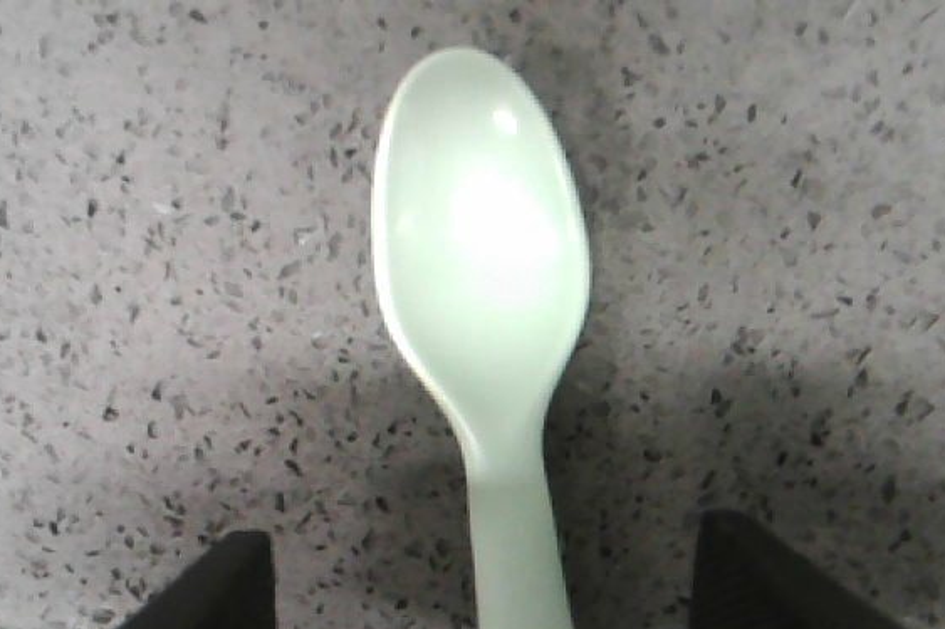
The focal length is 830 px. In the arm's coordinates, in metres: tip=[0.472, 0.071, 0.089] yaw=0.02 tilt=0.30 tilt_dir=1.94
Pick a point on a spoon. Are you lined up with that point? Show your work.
Spoon: pixel (477, 225)
Spot straight below the gripper: (487, 555)
Gap right in the image ≈ -0.002 m
Gap up in the image ≈ 0.050 m
Image right, in the arm's axes = (cos(yaw), sin(yaw)) = (cos(0.02), sin(0.02)) = (1.000, 0.020)
Image up, in the arm's axes = (-sin(yaw), cos(yaw)) = (-0.020, 1.000)
Move = gap right × image right + gap up × image up = -0.002 × (1.000, 0.020) + 0.050 × (-0.020, 1.000) = (-0.003, 0.050) m
Goal = tip + move = (0.472, 0.071) + (-0.003, 0.050) = (0.469, 0.121) m
Distance to move = √((-0.003)² + 0.050²) = 0.050 m
Lined up (within 0.02 m)? 0.050 ≥ 0.02, so no
